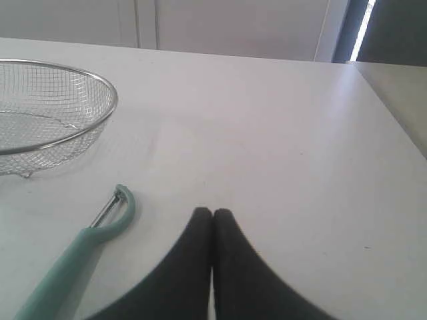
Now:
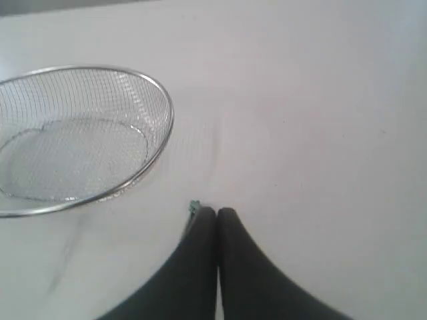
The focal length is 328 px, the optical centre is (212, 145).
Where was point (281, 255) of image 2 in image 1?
hidden
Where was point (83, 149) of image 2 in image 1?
[13, 135]
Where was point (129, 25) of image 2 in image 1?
[90, 59]
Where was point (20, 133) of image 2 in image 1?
out of view
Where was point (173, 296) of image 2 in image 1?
on the gripper
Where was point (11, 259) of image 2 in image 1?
out of view
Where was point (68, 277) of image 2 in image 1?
out of view
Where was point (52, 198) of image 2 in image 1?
out of view
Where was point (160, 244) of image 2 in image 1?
[75, 217]
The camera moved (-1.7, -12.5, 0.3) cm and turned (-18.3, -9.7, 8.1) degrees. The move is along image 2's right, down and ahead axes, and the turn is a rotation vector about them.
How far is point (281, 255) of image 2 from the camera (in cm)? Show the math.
In image 1: hidden, so can't triangulate
Estimated depth: about 31.7 cm
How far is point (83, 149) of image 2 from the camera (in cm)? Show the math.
In image 1: (13, 135)
Lens distortion: small
Without the rotation = (13, 135) rotated by (18.3, 9.7, -8.1) degrees = (69, 55)
Parallax in y = 55 - 149 = -94 px
Pixels from centre = 55 - 145 = -90 px
Depth = (focal length * move down - pixels from centre * move ahead) / parallax = (328 * (-12.5) - (-90) * 0.3) / (-94) = (-4100 - (-27)) / (-94) = -4073 / (-94) = 43.3 cm
